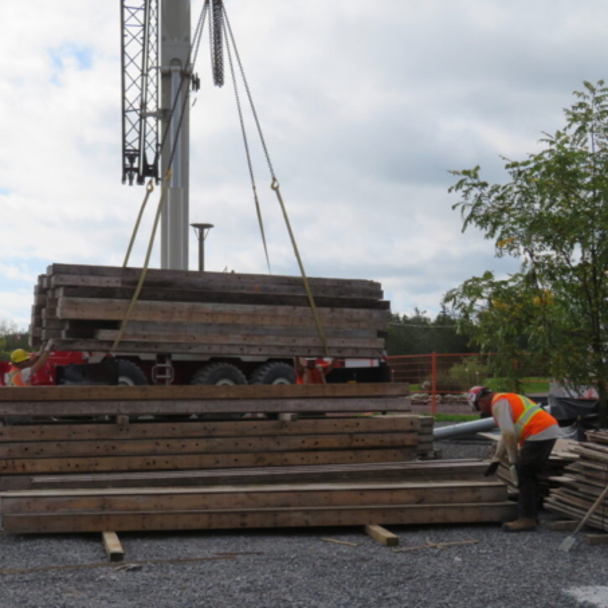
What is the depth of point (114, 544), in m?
7.154
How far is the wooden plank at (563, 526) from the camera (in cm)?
828.1
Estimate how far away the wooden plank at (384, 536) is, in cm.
776.6
